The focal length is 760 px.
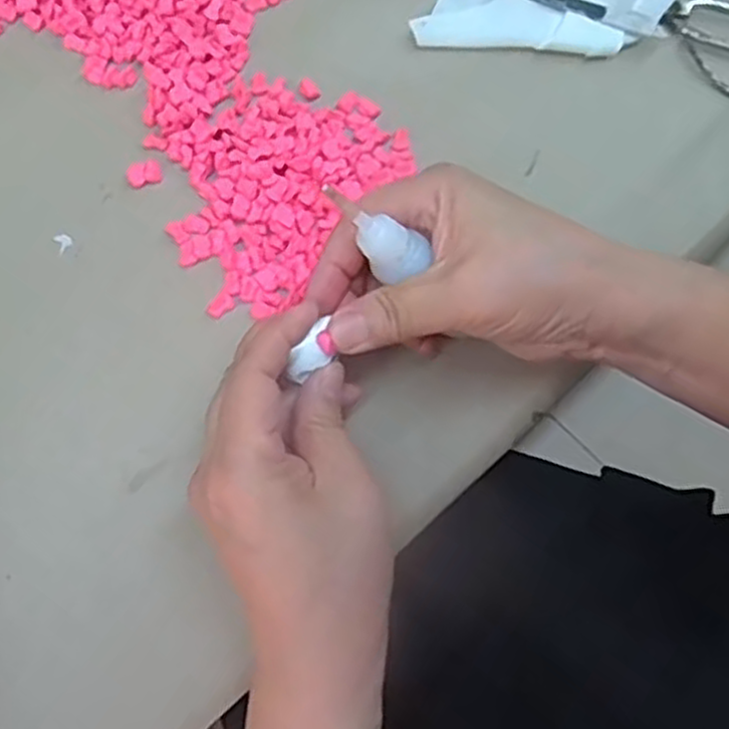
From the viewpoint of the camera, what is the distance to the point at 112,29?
367 mm

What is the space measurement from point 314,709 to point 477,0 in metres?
0.344

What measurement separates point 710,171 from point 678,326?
0.136 metres

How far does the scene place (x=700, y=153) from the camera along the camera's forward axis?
396 millimetres

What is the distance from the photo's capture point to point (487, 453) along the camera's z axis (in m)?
0.340

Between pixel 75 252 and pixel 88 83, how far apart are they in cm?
9.6

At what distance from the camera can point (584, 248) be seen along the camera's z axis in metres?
0.284

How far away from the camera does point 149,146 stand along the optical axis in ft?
1.166

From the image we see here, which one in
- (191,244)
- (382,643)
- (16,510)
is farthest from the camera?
(191,244)

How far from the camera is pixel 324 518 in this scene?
0.254 meters

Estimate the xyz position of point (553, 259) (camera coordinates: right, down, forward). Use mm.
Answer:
(64, -38, 276)

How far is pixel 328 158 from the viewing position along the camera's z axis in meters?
0.353

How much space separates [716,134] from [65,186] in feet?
1.054

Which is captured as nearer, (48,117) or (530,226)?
(530,226)

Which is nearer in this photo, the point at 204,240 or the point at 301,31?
the point at 204,240

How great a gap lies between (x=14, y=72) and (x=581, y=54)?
0.295 metres

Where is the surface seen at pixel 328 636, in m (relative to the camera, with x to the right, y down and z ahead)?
(-0.013, 0.086, 0.256)

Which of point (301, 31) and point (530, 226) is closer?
point (530, 226)

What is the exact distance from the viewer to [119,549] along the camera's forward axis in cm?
30.6

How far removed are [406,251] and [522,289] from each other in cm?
4.3

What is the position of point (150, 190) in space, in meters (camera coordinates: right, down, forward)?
(-0.103, -0.084, 0.349)

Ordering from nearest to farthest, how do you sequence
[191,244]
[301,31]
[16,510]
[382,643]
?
[382,643] < [16,510] < [191,244] < [301,31]

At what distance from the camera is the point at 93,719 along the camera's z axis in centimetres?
28.8
